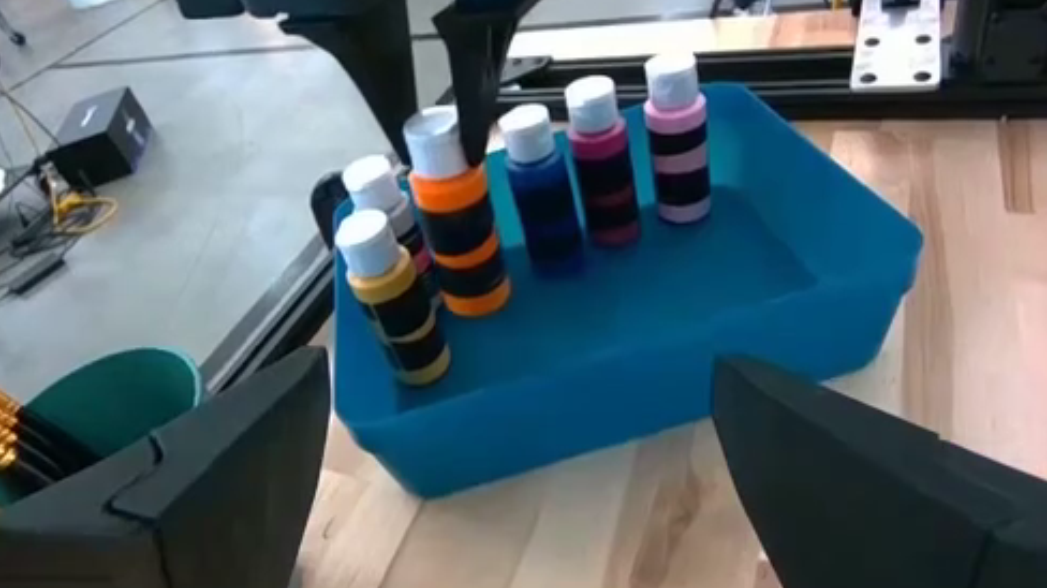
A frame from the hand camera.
Would you mind estimating how wide the orange paint bottle near (x=458, y=241) is (centimetres)?
Answer:
Around 3.1 cm.
Compute the depth of the yellow bottle near (x=393, y=307) in camera coordinates. Use centimetres.
Answer:
Around 34.5 cm.
